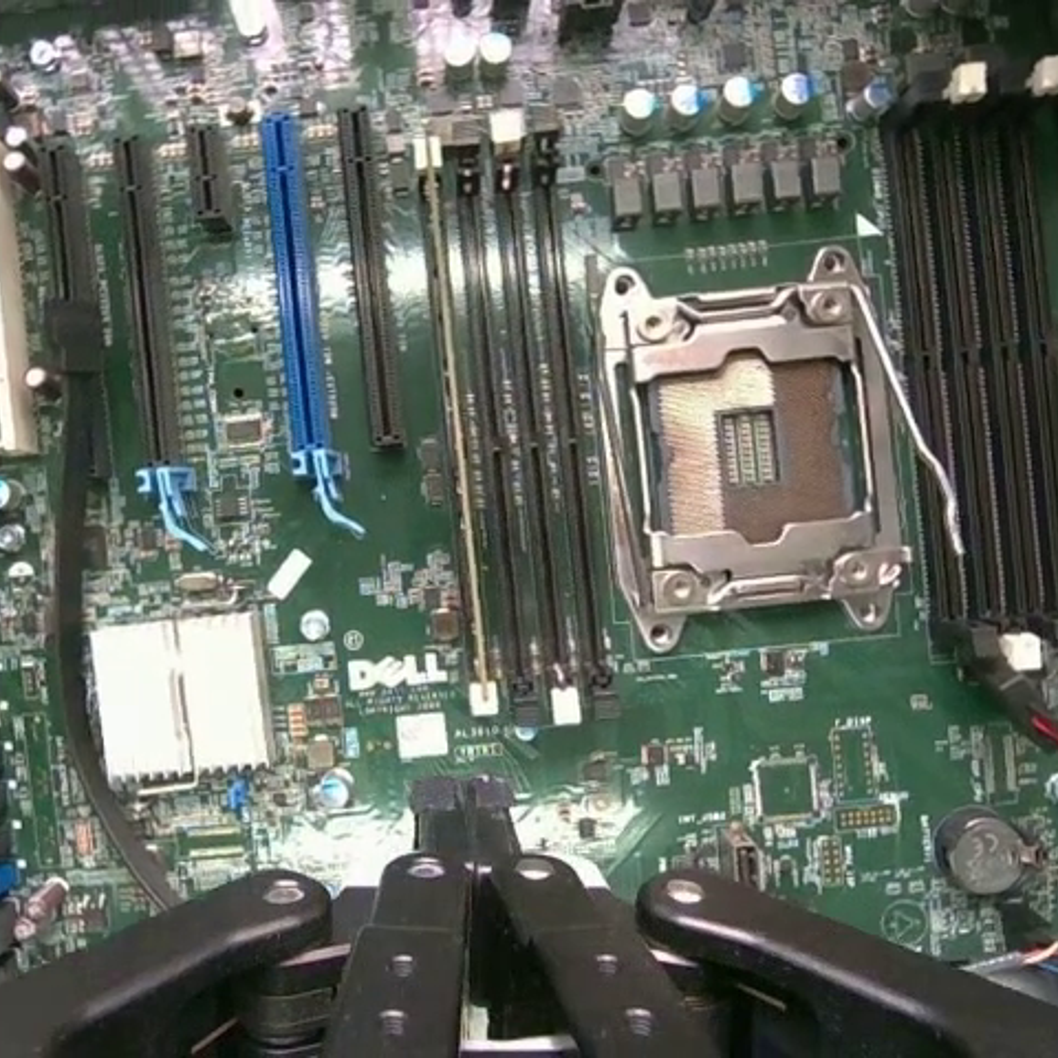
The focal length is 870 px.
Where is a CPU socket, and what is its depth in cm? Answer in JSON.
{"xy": [746, 413], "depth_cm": 23.1}
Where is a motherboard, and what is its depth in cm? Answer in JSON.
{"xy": [585, 402], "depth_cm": 23.4}
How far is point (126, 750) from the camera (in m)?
0.232
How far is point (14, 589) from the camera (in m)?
0.242
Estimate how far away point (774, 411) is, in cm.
23.0
